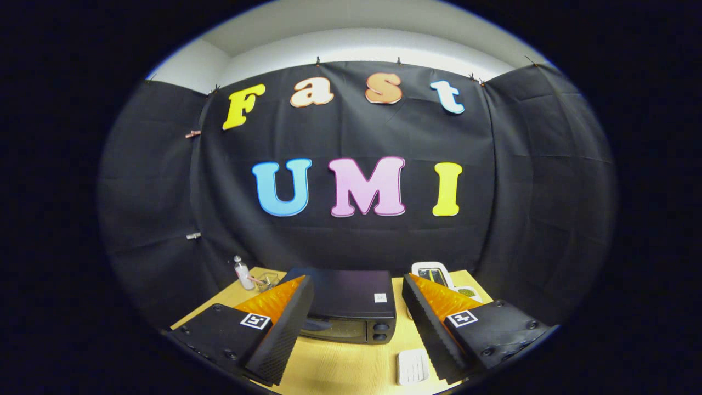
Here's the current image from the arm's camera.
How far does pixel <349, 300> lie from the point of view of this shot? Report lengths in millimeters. approx. 374mm
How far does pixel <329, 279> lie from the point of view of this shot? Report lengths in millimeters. approx. 474mm
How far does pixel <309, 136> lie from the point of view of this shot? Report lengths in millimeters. approx. 794mm
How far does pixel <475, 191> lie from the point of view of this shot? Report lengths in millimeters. approx. 818mm
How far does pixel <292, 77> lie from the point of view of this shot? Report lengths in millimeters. approx. 732mm
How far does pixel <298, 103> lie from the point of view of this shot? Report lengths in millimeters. approx. 762mm
